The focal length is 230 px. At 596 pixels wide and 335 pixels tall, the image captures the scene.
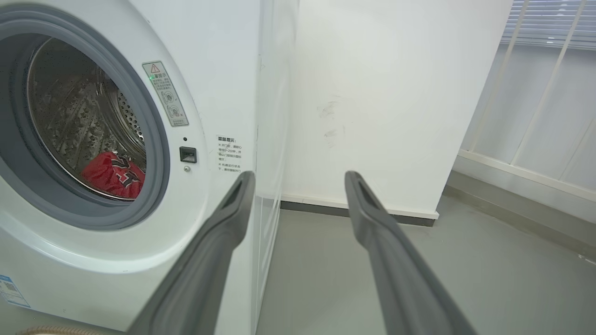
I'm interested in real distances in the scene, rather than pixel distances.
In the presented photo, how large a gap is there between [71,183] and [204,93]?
1.387 feet

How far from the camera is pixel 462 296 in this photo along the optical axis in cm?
70.3

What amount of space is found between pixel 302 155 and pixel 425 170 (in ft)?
1.69

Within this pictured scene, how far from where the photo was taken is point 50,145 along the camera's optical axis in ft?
1.50

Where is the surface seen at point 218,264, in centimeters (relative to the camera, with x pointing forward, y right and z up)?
(7.2, -2.5, -3.1)

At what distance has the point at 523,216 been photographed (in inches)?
42.27

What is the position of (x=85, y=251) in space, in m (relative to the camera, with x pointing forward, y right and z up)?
(0.422, -0.405, -0.166)

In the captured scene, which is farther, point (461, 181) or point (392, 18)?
point (461, 181)

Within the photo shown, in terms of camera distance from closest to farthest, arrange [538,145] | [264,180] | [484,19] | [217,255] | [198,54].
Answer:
1. [217,255]
2. [198,54]
3. [264,180]
4. [484,19]
5. [538,145]

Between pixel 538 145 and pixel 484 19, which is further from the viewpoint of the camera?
pixel 538 145

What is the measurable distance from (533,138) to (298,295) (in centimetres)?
145.7

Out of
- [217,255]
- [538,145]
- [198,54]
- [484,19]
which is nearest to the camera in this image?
[217,255]

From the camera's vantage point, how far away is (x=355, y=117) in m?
0.89

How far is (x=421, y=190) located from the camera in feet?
3.23

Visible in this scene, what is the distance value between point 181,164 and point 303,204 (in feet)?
2.52

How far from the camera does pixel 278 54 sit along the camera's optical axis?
1.209ft

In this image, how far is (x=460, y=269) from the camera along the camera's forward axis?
81.3 cm

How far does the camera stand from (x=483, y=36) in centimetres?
75.5

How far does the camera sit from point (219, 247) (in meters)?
0.08

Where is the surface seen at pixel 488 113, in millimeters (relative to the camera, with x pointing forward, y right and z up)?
(1311, 1113, 302)

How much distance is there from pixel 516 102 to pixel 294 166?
1.27m

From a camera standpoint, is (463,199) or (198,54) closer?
(198,54)

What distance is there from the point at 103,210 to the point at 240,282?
0.29 metres
